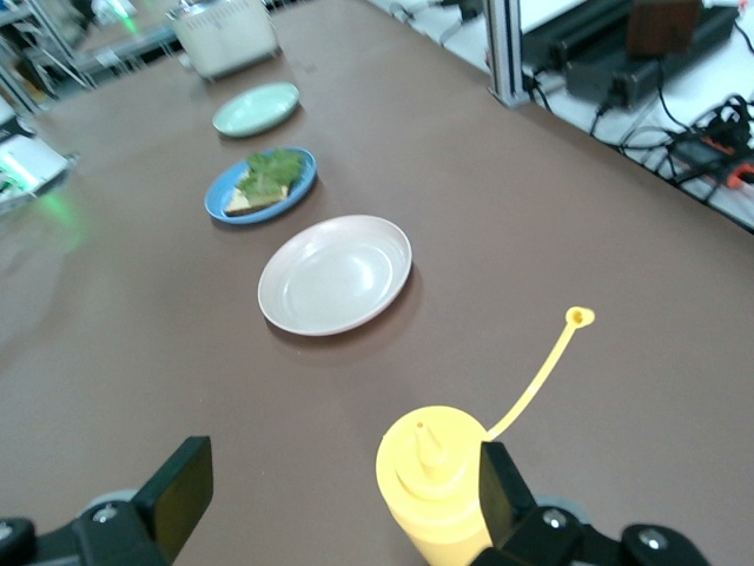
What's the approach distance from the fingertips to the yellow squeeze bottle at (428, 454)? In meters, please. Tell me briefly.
Around 0.046 meters forward.
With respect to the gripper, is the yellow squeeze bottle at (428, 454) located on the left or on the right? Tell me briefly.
Going by the photo, right.
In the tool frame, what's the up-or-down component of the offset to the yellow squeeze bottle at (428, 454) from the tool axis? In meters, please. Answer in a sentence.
The yellow squeeze bottle at (428, 454) is 0.025 meters down.
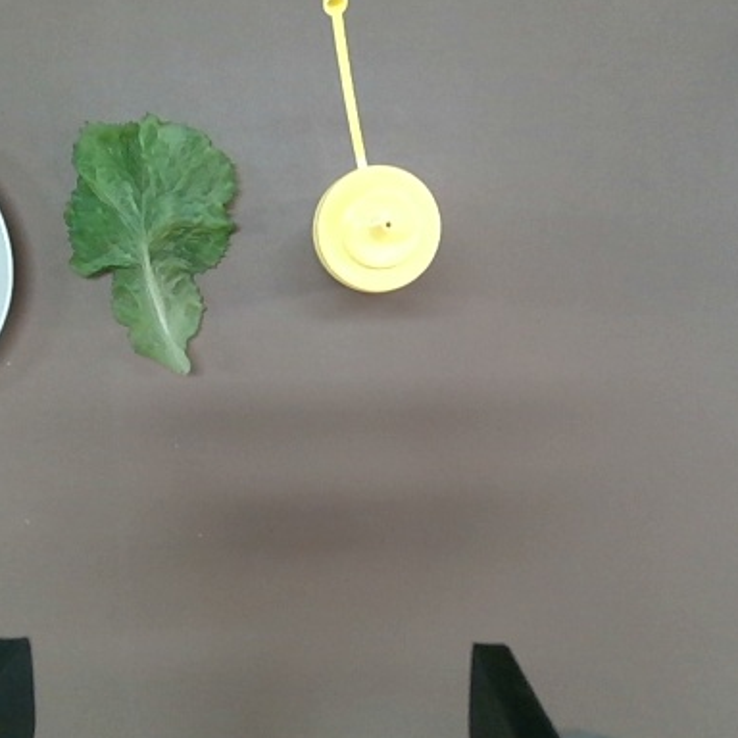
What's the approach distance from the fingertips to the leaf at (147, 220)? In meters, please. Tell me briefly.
Around 0.362 meters forward.
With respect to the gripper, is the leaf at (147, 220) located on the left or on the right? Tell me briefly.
Going by the photo, left.
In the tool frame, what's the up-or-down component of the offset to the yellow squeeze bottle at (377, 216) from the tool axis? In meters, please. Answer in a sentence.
The yellow squeeze bottle at (377, 216) is 0.120 meters up.
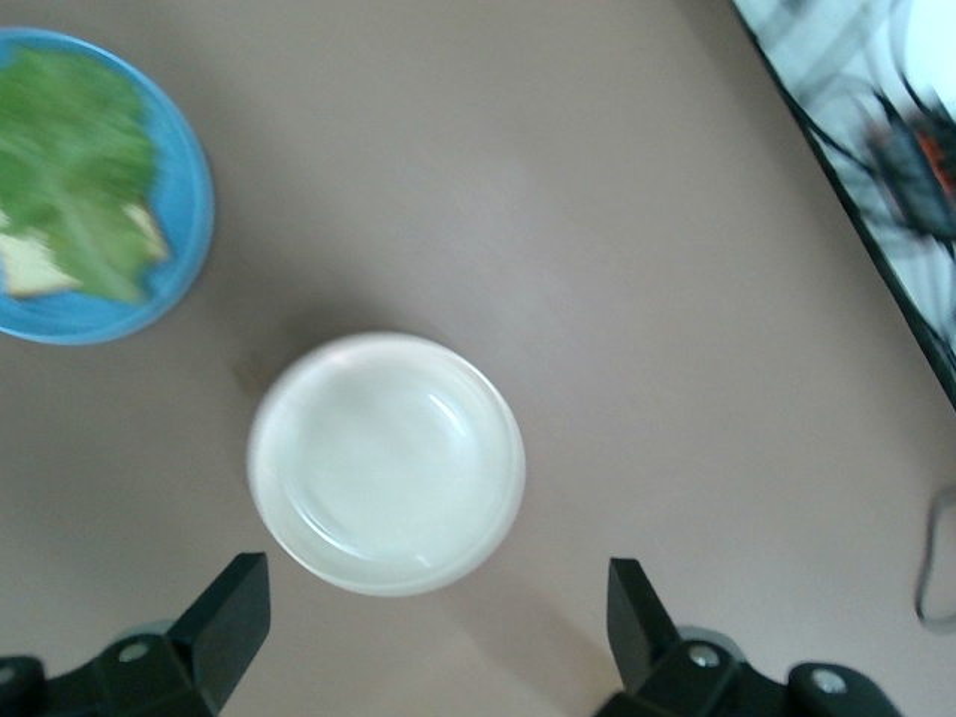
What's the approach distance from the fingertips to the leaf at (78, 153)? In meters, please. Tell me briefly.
Around 0.226 meters forward.
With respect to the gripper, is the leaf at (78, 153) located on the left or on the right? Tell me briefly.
Going by the photo, left.
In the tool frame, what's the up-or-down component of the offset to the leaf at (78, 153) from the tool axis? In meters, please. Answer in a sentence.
The leaf at (78, 153) is 0.168 meters up.
